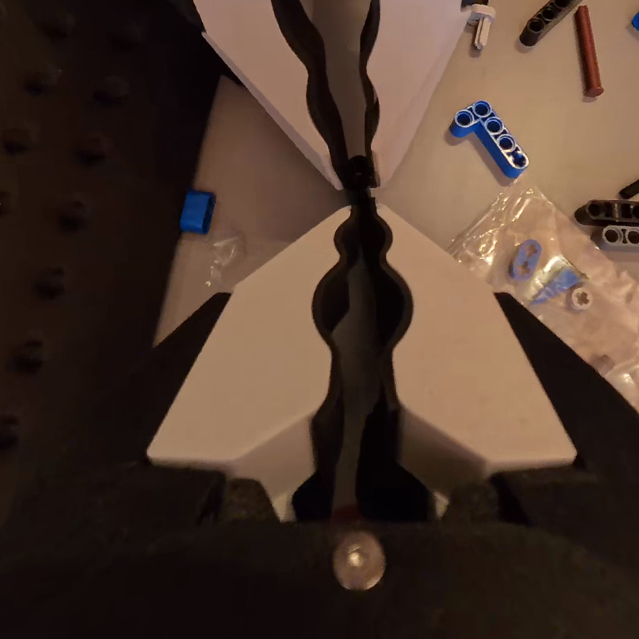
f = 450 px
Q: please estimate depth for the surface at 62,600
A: about 54mm
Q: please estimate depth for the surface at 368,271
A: about 156mm
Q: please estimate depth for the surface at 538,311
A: about 151mm
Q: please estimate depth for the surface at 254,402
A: about 76mm
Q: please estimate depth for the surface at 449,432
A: about 69mm
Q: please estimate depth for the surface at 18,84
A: about 150mm
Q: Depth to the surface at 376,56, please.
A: about 98mm
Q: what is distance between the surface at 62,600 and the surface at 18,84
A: about 161mm
